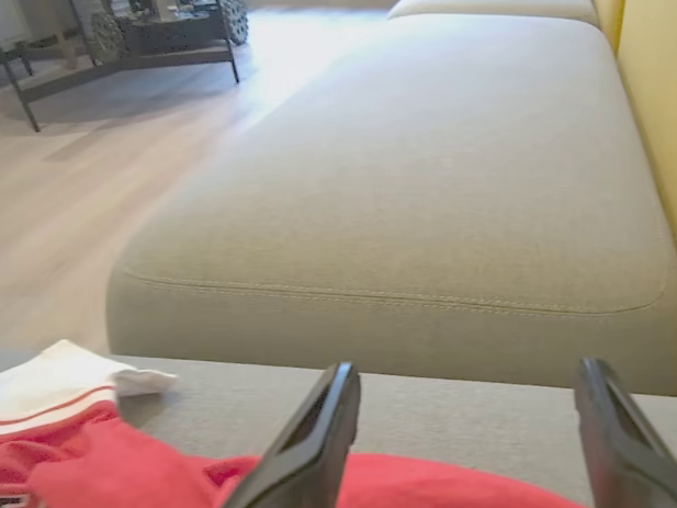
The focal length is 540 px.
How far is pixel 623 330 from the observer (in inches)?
15.72

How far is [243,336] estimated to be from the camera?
0.49 m

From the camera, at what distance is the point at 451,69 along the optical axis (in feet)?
2.92

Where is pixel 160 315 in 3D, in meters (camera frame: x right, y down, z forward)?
(-0.153, 0.056, 0.518)

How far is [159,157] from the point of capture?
1725 millimetres

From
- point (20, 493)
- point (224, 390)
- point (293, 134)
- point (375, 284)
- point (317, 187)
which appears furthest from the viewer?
point (293, 134)

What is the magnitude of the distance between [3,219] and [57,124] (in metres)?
0.70

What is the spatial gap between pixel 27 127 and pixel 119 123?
1.026 ft

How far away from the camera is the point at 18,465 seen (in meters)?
0.25

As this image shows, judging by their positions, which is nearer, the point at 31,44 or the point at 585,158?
the point at 585,158

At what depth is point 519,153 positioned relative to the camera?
598 millimetres

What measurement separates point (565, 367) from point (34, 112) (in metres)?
2.29

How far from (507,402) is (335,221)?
27.4 cm

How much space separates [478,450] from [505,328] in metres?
0.19

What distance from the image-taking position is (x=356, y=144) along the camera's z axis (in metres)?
0.66

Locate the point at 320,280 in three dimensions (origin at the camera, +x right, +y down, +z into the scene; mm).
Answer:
(-14, 23, 479)

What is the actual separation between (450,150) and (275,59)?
2134 millimetres

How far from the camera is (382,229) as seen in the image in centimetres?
49.5

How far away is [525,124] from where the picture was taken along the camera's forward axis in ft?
2.19

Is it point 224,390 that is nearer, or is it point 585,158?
point 224,390

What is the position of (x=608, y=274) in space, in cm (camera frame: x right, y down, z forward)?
(22.0, 1.4, 41.8)

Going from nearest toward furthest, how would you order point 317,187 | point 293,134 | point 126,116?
point 317,187, point 293,134, point 126,116
